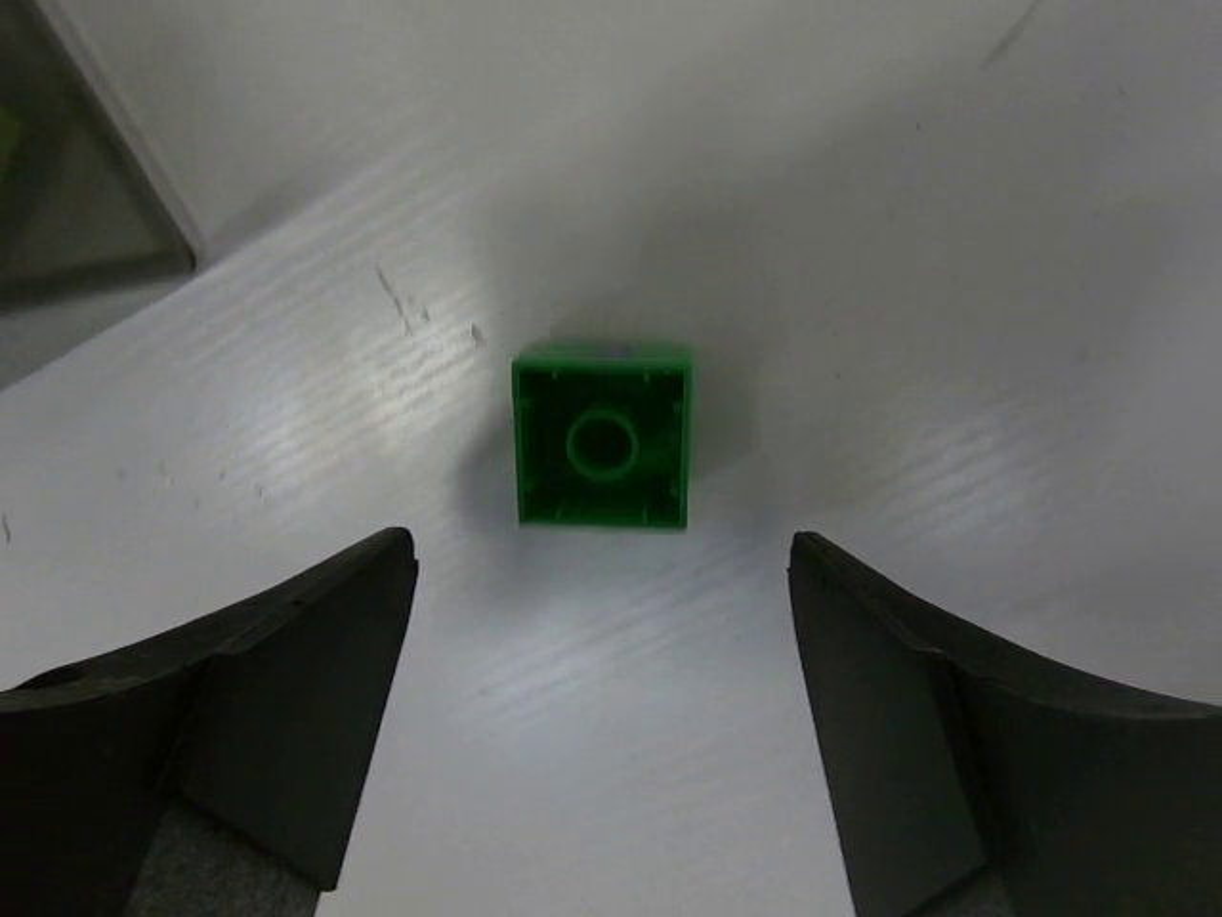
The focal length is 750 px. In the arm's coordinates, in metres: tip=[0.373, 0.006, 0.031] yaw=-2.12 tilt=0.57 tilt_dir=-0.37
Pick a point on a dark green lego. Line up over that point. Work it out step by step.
Dark green lego: pixel (600, 409)
Where the gripper would land: (610, 518)
Error right in the image ~ 0.001 m
Error up in the image ~ 0.030 m
Image right, in the arm's axes = (cos(yaw), sin(yaw)) = (cos(-2.12), sin(-2.12)) = (-0.522, -0.853)
Image up, in the arm's axes = (-sin(yaw), cos(yaw)) = (0.853, -0.522)
Move = error right * image right + error up * image up = 0.001 * (-0.522, -0.853) + 0.030 * (0.853, -0.522) = (0.025, -0.017) m
Target = tip + move = (0.373, 0.006) + (0.025, -0.017) = (0.398, -0.011) m
Length of the move = sqrt(0.025**2 + (-0.017)**2) = 0.030 m
Lined up before the move (within 0.02 m)? 0.030 >= 0.02, so no
